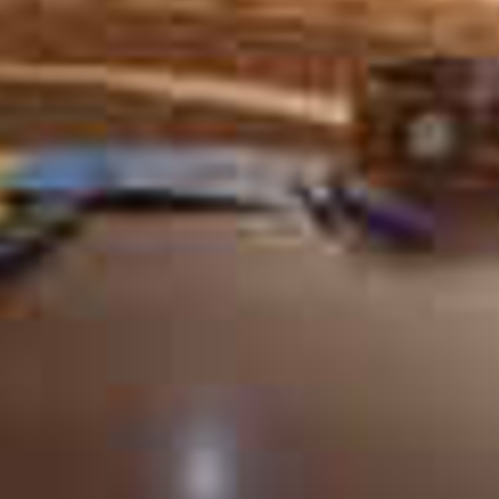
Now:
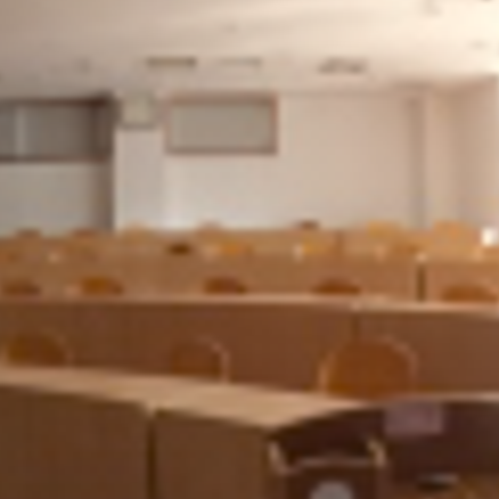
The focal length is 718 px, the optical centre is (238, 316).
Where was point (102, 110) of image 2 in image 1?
out of view
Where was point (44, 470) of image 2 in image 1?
hidden
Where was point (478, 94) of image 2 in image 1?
out of view
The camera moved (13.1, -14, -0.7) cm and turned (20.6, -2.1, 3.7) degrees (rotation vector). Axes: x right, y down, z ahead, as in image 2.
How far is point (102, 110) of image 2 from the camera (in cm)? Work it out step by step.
In image 1: out of view, so can't triangulate
Estimated depth ~ 740.3 cm
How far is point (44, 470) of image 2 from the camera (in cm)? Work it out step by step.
In image 1: hidden, so can't triangulate
Estimated depth ~ 230.2 cm
